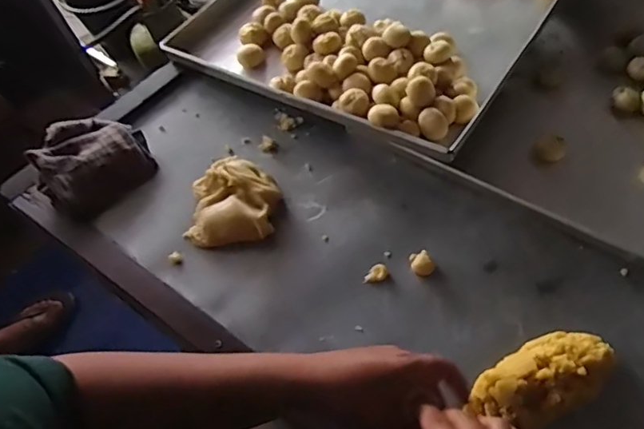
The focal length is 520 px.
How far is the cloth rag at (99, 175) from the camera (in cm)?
70.1
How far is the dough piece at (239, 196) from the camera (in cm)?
67.3
